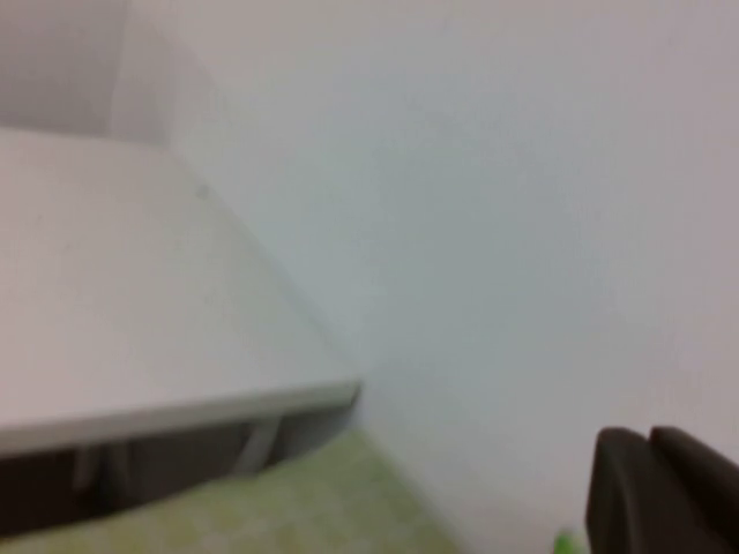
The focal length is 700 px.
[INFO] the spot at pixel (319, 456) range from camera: 65.7 centimetres
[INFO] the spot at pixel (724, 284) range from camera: 46.3 centimetres
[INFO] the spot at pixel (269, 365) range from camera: 73.7 centimetres
